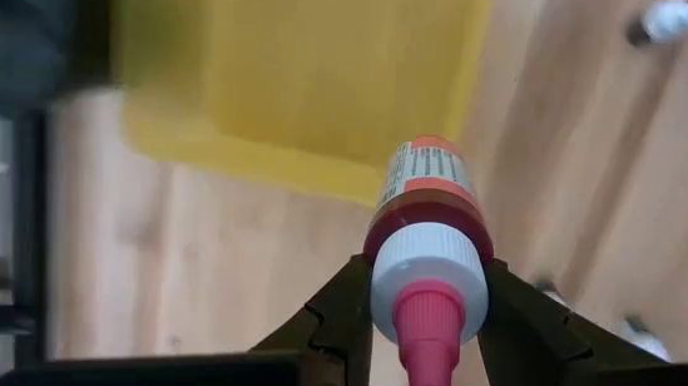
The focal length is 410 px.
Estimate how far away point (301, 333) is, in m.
0.07
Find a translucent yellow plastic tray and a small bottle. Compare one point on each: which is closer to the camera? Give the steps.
Translucent yellow plastic tray: pixel (286, 75), depth ≈ 28.2 cm
Small bottle: pixel (662, 25), depth ≈ 21.3 cm
Compare the depths: 21.3 < 28.2
Closer: small bottle
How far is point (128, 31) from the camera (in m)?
0.22
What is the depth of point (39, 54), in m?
0.20
